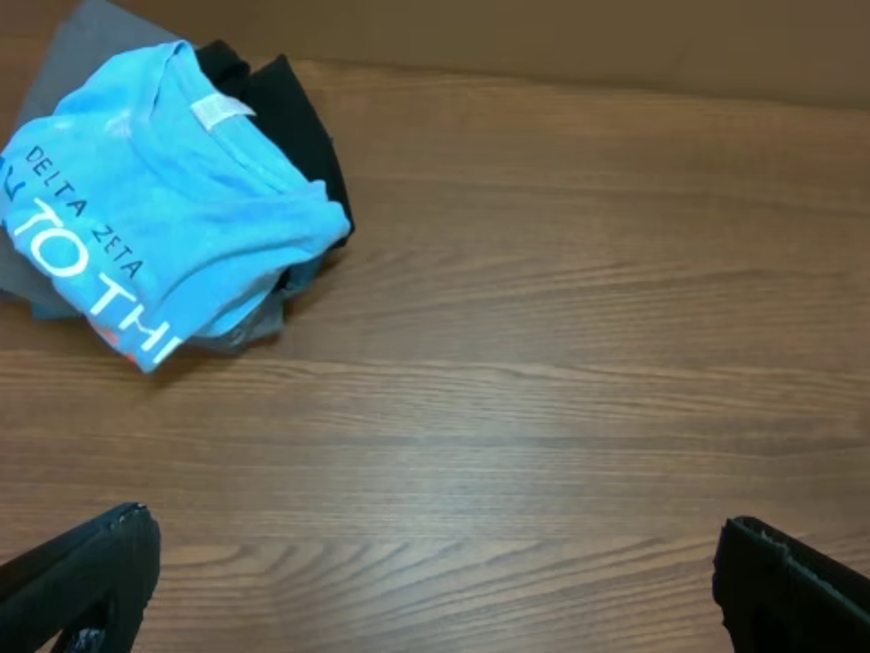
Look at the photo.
The blue cloth: how wide, in cm?
22.6 centimetres.

What's the z-distance of the blue cloth from the camera, in cm?
44.2 centimetres.

